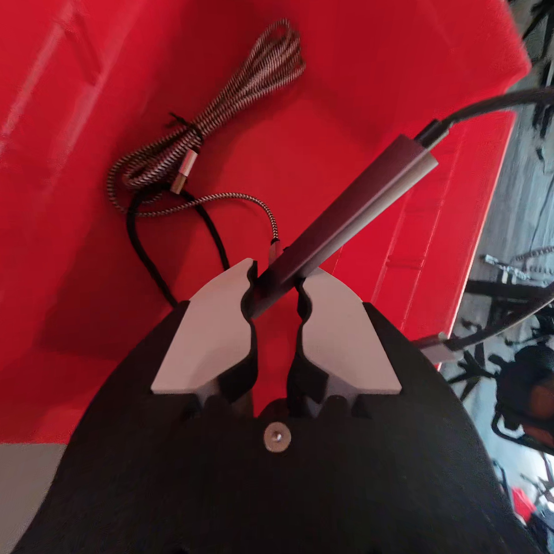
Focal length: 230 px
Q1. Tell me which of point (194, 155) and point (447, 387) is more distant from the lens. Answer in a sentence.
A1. It would be point (194, 155).

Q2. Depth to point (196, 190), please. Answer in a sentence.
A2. That's 0.162 m.

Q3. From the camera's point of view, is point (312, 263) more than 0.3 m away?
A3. no

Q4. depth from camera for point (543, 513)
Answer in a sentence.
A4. That's 2.676 m.

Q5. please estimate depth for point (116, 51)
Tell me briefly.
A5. About 0.099 m.

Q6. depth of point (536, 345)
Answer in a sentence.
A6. It's about 1.419 m away.

